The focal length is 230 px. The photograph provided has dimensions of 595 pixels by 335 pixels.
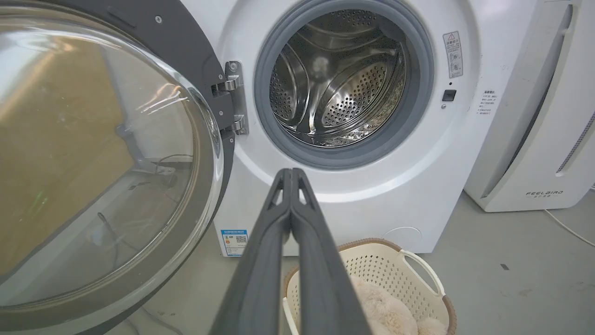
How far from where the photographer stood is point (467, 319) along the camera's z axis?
1.703ft

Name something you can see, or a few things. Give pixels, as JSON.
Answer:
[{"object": "door", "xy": [102, 157]}]

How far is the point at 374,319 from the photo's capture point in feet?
1.20

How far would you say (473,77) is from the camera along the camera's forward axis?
1.324 feet

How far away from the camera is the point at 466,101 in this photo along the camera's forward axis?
16.75 inches

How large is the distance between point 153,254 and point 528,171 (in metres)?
1.03

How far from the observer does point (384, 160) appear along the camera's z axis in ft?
1.66

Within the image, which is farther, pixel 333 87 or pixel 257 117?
pixel 333 87

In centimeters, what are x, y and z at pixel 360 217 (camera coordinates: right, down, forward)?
(16.3, 13.9, 56.7)

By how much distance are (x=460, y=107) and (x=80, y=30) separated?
571 mm

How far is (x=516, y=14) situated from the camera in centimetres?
34.1

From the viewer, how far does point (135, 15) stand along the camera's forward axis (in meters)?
0.23

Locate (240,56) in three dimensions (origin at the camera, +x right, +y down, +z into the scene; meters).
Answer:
(-0.096, -0.187, 0.401)

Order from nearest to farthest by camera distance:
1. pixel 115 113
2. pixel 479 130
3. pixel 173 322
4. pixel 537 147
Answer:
1. pixel 115 113
2. pixel 479 130
3. pixel 173 322
4. pixel 537 147

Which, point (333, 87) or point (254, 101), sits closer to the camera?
point (254, 101)

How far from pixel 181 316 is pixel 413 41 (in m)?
0.78

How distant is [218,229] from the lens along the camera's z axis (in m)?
0.59

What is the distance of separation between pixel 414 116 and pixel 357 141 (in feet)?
0.43
